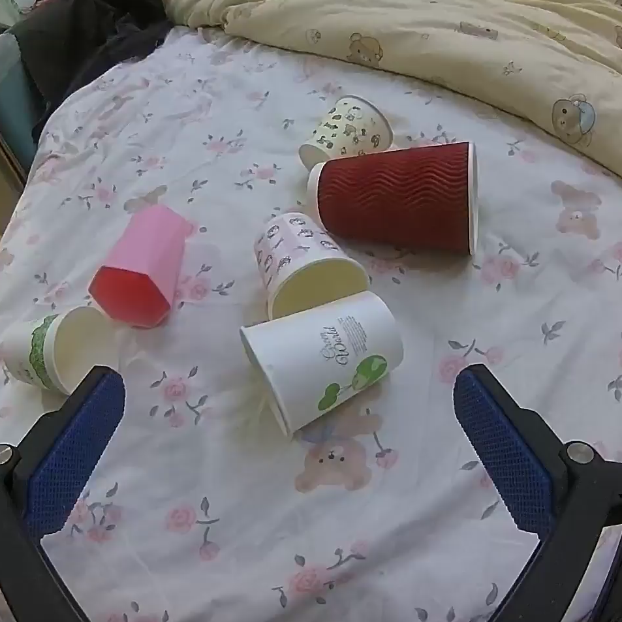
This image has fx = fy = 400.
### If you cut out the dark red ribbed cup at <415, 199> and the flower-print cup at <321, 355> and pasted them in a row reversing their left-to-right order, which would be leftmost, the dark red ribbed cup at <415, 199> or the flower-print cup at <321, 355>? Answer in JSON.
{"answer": "the dark red ribbed cup"}

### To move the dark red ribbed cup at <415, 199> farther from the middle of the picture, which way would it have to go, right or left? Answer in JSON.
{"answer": "right"}

